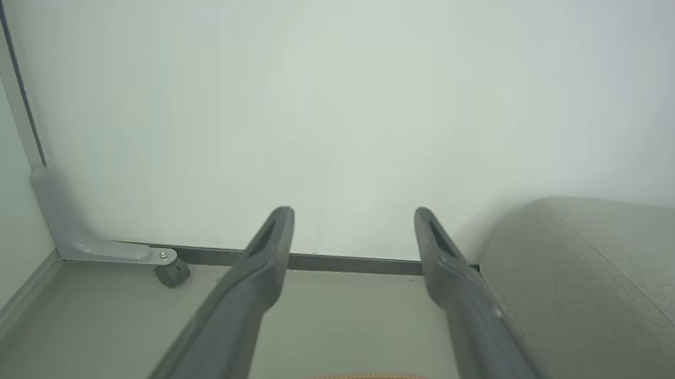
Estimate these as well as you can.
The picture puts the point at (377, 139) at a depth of 574 millimeters.
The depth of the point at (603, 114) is 575 millimeters.
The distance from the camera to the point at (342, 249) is 725 millimeters.
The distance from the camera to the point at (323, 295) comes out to 691 millimeters.
